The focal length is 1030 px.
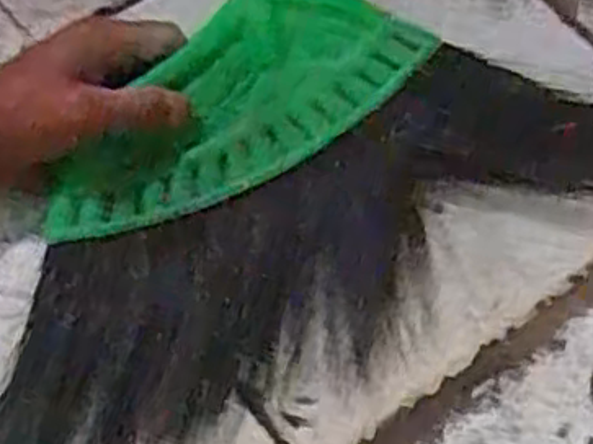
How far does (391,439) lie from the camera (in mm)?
511

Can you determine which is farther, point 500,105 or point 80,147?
point 500,105

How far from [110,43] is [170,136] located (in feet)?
0.22

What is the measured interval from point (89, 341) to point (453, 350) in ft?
0.61

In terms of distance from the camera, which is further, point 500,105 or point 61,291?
point 500,105

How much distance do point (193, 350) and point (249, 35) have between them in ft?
0.59

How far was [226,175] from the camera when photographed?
0.55m

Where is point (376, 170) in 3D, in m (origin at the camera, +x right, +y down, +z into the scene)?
(0.044, -0.028, 0.568)

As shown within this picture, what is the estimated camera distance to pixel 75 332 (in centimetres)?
52.6

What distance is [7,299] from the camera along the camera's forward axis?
1.761 feet

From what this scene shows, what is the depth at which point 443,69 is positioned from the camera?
588 mm

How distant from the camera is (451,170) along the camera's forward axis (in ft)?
1.89

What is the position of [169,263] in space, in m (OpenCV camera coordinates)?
(-0.067, 0.022, 0.538)

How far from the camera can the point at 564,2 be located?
2.115 ft

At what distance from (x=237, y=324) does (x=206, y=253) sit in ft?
0.13

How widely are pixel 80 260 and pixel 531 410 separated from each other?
0.797 ft

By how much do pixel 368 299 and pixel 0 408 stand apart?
194 mm

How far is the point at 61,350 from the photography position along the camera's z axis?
523 mm

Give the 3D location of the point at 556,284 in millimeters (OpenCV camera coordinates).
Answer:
(138, 34, 553)

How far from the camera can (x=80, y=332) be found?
0.53 m
